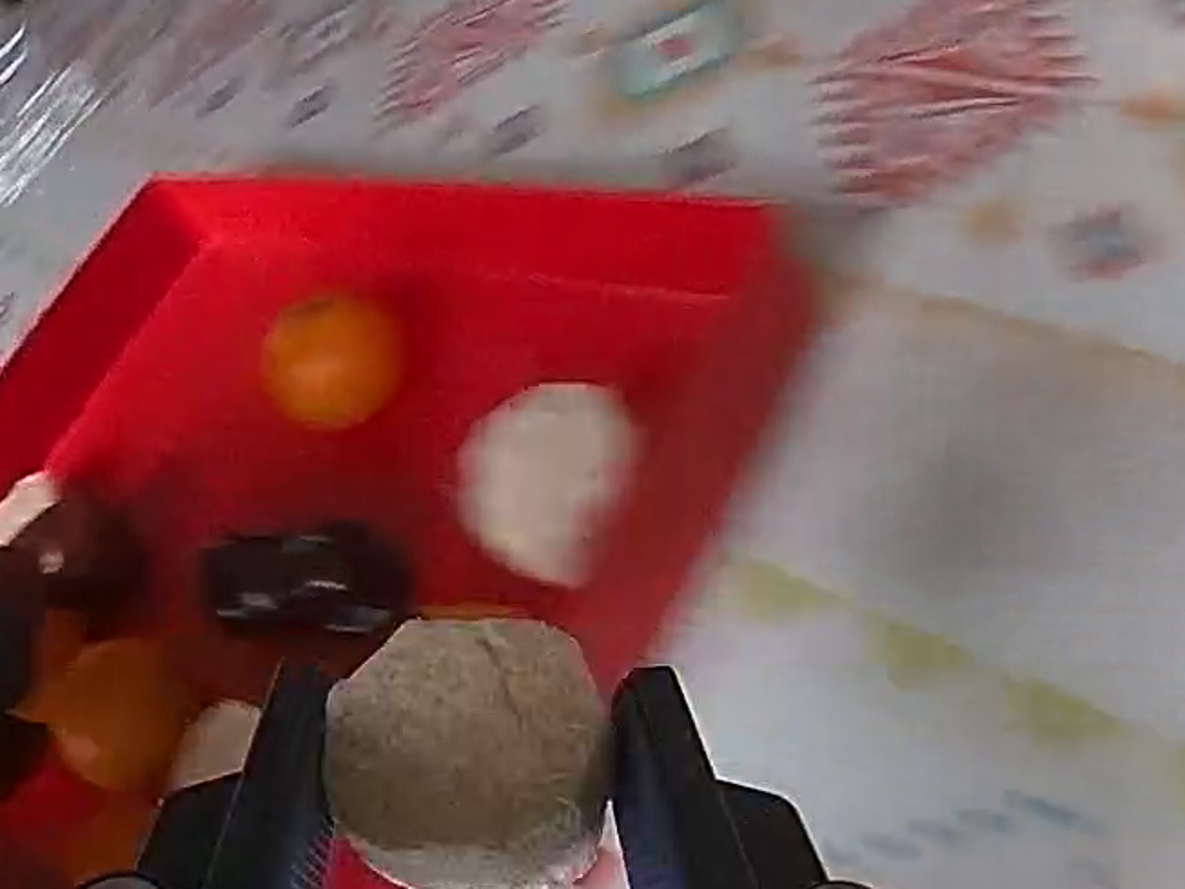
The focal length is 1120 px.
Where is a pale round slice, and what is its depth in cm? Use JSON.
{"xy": [465, 771], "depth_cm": 10.0}
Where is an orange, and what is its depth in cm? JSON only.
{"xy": [334, 345], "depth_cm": 26.1}
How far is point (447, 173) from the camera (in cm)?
33.4
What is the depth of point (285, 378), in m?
0.266
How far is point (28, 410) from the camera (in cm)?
33.7
